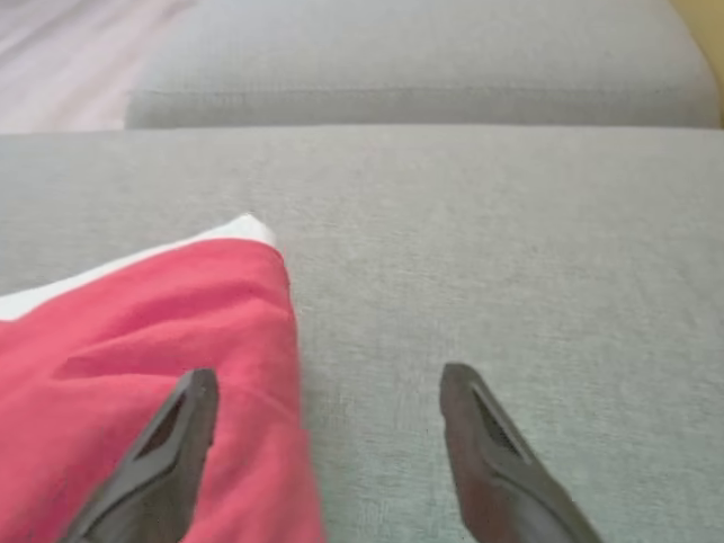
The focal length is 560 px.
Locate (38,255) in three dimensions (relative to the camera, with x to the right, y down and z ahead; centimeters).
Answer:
(-15.4, -0.8, 25.5)

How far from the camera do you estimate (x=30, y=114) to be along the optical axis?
1346 mm

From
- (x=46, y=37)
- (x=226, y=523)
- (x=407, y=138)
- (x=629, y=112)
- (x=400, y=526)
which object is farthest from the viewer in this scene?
(x=46, y=37)

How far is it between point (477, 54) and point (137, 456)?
49.2cm

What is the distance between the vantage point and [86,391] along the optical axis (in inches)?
4.71

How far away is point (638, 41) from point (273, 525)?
55.0cm

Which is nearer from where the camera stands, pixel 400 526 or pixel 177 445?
pixel 177 445

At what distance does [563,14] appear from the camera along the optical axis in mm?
552

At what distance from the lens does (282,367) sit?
0.147 metres

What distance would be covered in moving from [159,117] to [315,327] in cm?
40.1

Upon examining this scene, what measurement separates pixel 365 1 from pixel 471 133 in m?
0.294

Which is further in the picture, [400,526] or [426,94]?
[426,94]

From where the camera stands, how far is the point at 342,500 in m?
0.161

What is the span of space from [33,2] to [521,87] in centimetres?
228.1

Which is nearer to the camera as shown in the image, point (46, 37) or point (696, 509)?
point (696, 509)

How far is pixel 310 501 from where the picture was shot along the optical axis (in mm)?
130

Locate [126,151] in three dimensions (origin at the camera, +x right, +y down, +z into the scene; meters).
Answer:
(-0.146, -0.074, 0.343)

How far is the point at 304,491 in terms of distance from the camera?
13.0 centimetres

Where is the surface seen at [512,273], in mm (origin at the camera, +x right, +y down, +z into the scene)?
(62, 1, 238)

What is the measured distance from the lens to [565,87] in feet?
1.601

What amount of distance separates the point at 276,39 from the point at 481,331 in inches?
16.92

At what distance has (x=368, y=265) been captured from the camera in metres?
0.242

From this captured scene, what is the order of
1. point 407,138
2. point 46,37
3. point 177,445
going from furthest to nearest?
1. point 46,37
2. point 407,138
3. point 177,445
